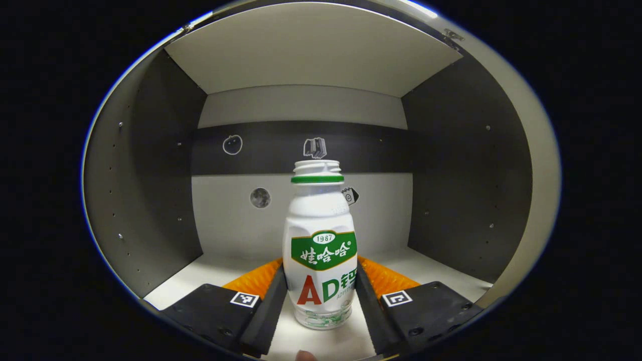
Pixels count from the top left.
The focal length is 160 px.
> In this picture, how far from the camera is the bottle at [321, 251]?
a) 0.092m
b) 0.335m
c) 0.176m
a) 0.092m
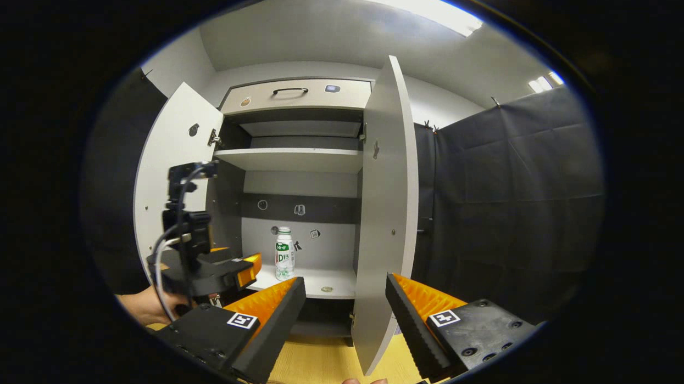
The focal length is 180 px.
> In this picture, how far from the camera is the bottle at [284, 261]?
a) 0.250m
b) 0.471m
b) 0.471m
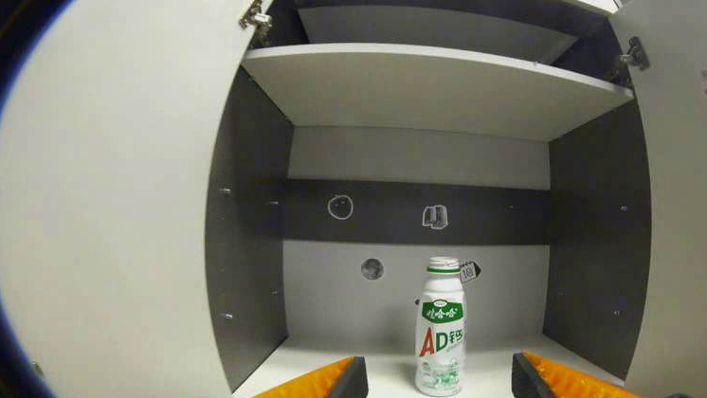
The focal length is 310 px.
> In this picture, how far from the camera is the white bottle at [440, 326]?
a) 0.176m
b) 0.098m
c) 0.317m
c) 0.317m
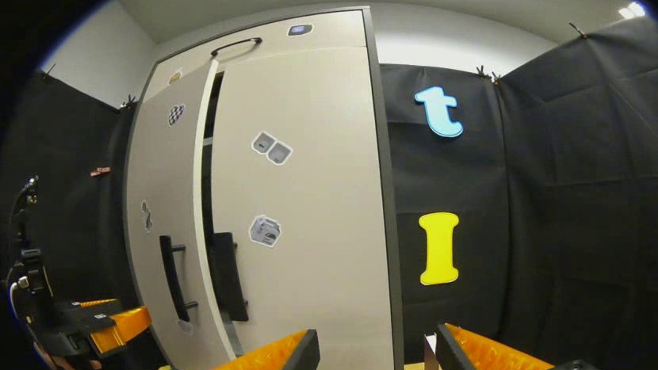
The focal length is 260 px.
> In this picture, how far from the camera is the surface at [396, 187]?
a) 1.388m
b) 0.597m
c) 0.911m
c) 0.911m
